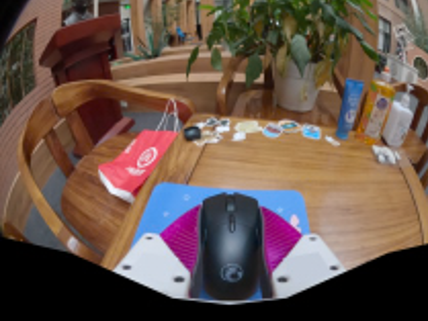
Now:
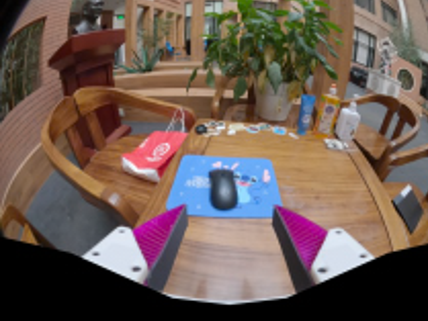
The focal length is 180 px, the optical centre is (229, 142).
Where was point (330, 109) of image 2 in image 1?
[383, 103]
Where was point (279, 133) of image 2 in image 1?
[312, 137]
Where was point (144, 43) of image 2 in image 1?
[152, 30]
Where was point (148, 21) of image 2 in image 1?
[156, 8]
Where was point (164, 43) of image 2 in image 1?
[175, 29]
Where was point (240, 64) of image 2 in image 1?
[252, 40]
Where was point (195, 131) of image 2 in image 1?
[183, 137]
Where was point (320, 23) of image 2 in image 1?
out of view
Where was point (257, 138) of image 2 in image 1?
[278, 146]
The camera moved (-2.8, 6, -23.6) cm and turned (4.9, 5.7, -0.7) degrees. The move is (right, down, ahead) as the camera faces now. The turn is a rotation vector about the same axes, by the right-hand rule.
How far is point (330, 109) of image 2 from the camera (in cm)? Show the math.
Same point in image 1: (383, 103)
Lens distortion: too large to triangulate
Depth by eye ≈ 58.9 cm
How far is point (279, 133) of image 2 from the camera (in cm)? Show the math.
Same point in image 1: (312, 137)
Lens distortion: too large to triangulate
Depth by eye ≈ 66.7 cm
